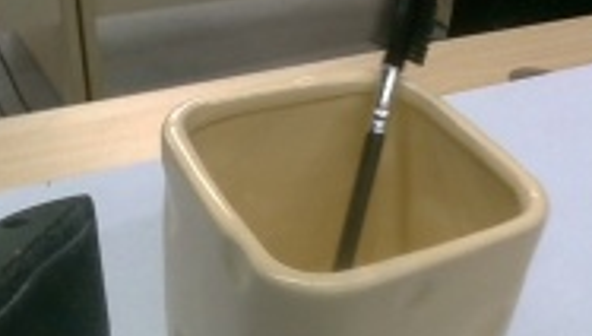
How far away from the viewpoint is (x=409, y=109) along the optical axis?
8.15 inches

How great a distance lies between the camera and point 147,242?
0.994 ft

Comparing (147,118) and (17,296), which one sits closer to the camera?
(17,296)

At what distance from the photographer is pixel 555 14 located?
5.006 ft

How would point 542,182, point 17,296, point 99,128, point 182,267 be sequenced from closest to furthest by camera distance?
point 17,296
point 182,267
point 542,182
point 99,128

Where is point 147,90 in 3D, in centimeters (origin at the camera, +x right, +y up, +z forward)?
(-34.0, 17.9, 161.9)

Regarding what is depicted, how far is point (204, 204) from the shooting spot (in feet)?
0.511

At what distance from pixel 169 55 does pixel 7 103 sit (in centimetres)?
35.8

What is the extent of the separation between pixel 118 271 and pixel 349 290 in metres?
0.174

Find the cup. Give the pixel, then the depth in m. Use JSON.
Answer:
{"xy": [340, 321], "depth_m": 0.141}

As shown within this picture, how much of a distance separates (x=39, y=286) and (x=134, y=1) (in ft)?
4.840

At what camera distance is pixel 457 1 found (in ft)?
4.823

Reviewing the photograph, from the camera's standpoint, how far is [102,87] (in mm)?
1550

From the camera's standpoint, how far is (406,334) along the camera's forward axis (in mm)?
153

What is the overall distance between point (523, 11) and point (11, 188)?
1.368 metres

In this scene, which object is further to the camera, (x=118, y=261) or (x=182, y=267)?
(x=118, y=261)

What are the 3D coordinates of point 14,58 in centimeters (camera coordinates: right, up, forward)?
(-55.3, 21.5, 140.2)

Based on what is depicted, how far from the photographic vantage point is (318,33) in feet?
5.882
